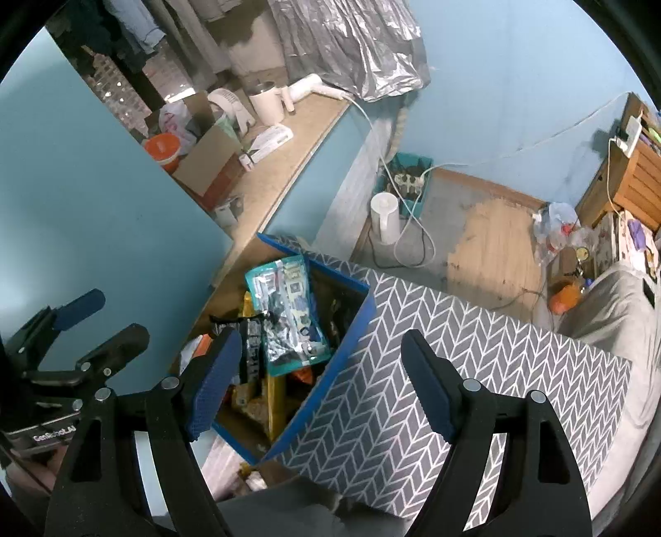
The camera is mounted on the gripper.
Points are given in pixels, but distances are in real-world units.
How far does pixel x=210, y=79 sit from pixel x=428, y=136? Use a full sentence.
A straight line from pixel x=428, y=136 to pixel x=210, y=79 would be 1159 mm long.
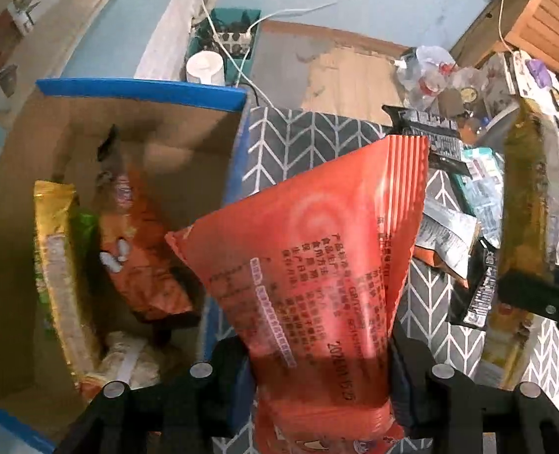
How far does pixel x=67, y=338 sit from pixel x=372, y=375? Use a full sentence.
A straight line from pixel x=372, y=375 to pixel x=67, y=338 would be 235 mm long.
